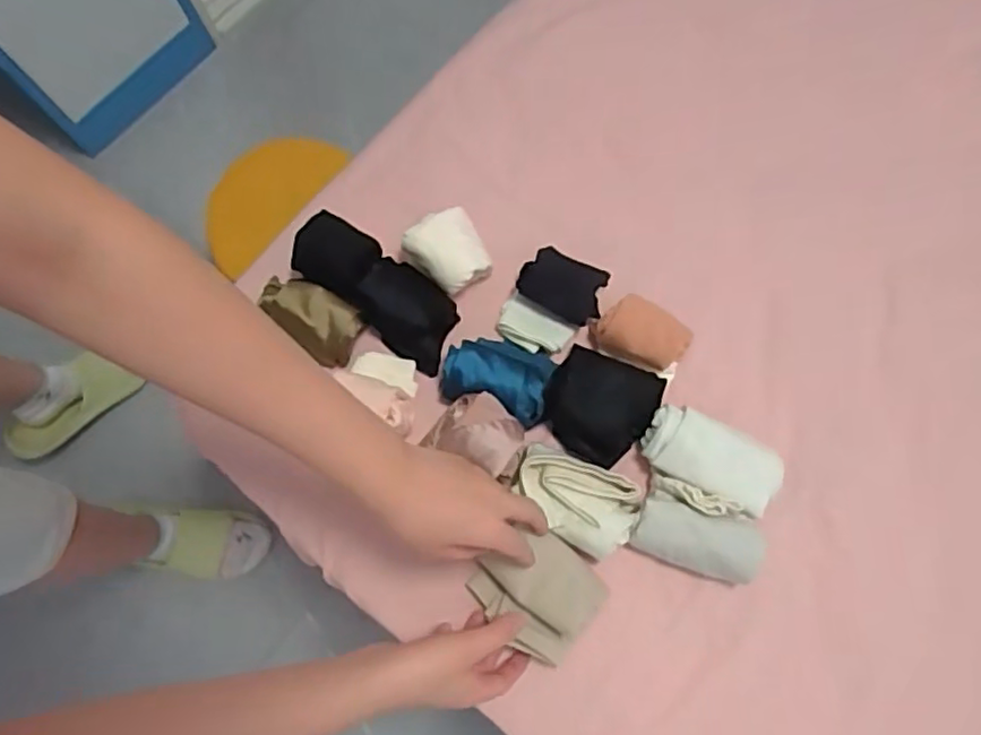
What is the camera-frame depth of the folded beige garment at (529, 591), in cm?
53.9
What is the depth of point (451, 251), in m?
0.583
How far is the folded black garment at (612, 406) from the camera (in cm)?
57.1
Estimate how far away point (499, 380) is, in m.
0.569
